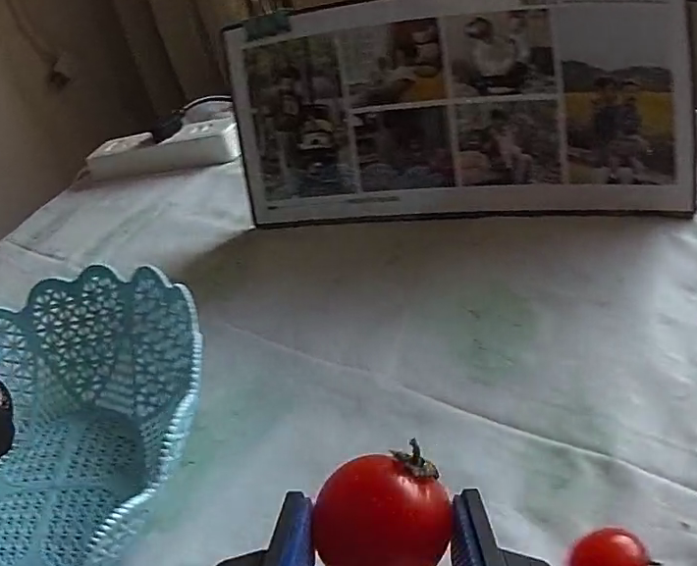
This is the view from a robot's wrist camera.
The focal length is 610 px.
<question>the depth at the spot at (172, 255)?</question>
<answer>It's roughly 42.6 cm from the lens.</answer>
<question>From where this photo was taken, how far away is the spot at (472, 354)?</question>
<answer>Maybe 27.7 cm.</answer>
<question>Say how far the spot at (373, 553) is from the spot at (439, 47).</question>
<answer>Around 31.0 cm.</answer>
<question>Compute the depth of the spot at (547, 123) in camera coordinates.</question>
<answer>I'd say 33.8 cm.</answer>
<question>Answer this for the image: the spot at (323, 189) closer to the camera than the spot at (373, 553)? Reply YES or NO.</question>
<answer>NO</answer>
